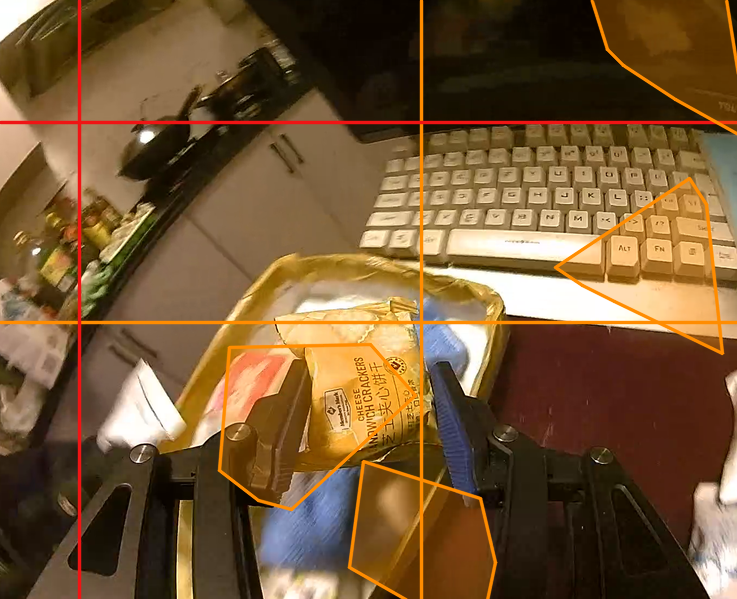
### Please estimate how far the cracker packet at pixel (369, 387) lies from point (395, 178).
Approx. 0.205 m.

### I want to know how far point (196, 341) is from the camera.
Approx. 0.859 m.

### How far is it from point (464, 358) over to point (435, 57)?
Approx. 0.220 m.

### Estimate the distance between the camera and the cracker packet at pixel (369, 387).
Approx. 0.117 m.

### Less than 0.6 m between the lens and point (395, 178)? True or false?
True.

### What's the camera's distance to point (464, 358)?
Approx. 0.188 m.

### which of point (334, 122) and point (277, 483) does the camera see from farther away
Point (334, 122).

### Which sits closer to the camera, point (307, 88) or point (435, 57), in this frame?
Point (435, 57).

